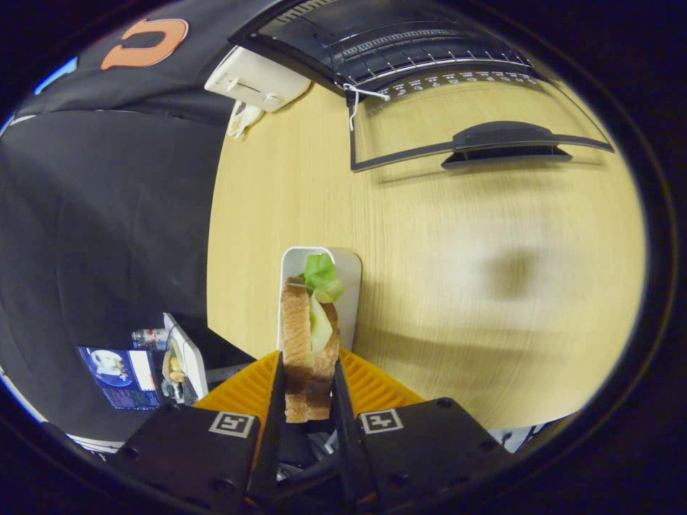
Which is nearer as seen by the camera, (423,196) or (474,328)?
(474,328)

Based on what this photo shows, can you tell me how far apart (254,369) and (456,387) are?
0.172 meters

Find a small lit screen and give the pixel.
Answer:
(117, 378)

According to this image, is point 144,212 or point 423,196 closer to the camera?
point 423,196

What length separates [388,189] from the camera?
0.714 ft

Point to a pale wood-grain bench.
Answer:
(450, 272)

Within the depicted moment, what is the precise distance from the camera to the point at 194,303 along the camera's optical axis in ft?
3.012

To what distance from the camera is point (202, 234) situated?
891 mm

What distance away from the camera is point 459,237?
0.583 ft

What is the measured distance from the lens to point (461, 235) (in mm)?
177

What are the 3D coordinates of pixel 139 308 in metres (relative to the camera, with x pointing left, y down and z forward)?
(0.899, 0.268, 0.702)

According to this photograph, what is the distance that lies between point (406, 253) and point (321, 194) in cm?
13.1

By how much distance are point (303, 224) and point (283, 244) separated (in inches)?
1.77

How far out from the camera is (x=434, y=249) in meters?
0.189

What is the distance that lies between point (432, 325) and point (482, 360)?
0.208 feet

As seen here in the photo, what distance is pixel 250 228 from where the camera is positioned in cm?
34.2

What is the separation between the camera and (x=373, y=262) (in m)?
0.220

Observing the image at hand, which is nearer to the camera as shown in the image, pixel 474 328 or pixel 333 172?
pixel 474 328

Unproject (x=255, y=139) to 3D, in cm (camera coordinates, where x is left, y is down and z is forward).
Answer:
(15.7, -26.1, 36.1)
